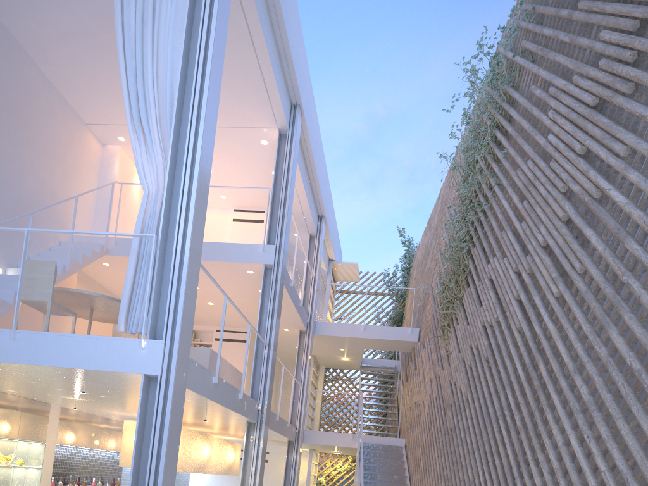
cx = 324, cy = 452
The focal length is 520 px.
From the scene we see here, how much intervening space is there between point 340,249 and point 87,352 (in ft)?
20.1

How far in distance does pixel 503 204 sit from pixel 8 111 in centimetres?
352

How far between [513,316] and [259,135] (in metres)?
3.14

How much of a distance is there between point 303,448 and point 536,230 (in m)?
5.33

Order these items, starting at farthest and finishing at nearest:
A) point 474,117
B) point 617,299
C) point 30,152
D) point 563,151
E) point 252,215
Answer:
point 252,215 > point 474,117 > point 30,152 > point 563,151 > point 617,299

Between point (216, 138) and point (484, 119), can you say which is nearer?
point (484, 119)

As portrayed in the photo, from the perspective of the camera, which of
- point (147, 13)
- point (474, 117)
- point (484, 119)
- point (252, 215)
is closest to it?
point (147, 13)

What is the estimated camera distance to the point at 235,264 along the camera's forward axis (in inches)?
174

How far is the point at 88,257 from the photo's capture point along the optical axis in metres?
4.21

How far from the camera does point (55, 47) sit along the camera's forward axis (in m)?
3.77

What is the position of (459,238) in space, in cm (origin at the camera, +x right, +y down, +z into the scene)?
(109, -171, 417)

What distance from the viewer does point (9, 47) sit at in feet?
12.1

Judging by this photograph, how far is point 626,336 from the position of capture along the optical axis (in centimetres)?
421

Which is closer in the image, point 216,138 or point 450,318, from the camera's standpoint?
point 450,318

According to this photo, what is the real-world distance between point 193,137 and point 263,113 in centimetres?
216

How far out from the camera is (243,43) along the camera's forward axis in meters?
3.56

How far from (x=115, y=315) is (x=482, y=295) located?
2.35 metres

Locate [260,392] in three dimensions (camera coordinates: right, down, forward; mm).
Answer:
(-524, -492, 4292)

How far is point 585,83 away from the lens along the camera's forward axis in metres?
2.11

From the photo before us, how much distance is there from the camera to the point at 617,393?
5.75ft

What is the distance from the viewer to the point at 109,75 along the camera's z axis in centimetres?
399

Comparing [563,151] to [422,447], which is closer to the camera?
[563,151]

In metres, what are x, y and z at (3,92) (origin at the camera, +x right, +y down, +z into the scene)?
(-2.25, -2.53, 3.66)
